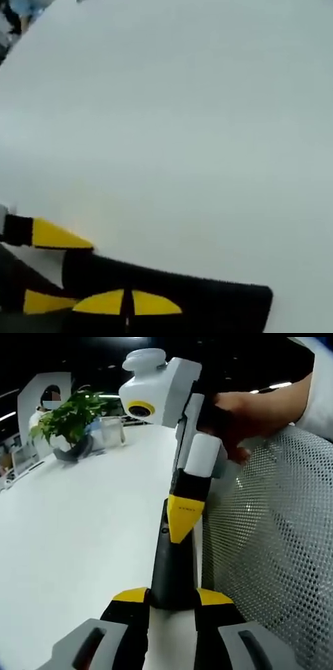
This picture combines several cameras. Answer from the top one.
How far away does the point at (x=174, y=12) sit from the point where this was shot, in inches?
9.5 inches, roughly.
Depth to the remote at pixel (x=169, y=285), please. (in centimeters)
Maybe 11.6 centimeters.
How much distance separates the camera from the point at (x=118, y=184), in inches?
Roughly 6.5 inches.
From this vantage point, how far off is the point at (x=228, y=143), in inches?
About 5.8 inches from the camera.
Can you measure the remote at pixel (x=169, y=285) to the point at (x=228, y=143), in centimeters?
roughly 10.4 centimeters
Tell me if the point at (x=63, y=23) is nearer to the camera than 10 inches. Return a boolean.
false
